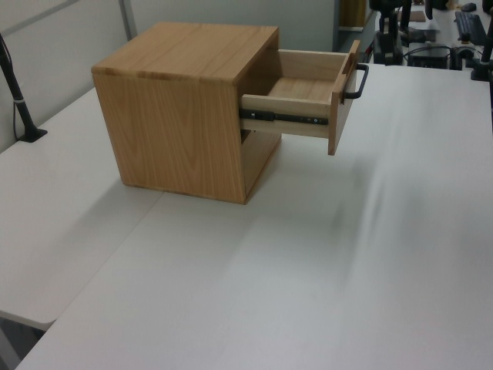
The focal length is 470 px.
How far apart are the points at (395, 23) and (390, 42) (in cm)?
4.2
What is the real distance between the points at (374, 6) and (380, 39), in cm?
6.8
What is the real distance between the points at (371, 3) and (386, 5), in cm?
3.4
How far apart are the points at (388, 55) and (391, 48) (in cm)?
3.1
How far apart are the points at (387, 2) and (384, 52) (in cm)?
11.7
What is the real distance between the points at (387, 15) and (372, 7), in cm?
3.6
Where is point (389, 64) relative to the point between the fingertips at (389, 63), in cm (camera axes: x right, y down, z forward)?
-0.3, 0.4, -0.9
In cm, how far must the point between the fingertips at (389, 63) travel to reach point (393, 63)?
1.4
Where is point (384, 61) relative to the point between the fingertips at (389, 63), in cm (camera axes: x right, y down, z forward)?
-1.3, -0.3, -0.9
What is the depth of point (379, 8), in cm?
96.1
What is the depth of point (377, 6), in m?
0.961
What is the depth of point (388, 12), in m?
0.958
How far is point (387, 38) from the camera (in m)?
0.969
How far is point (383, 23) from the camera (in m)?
0.971
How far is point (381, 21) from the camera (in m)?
0.969
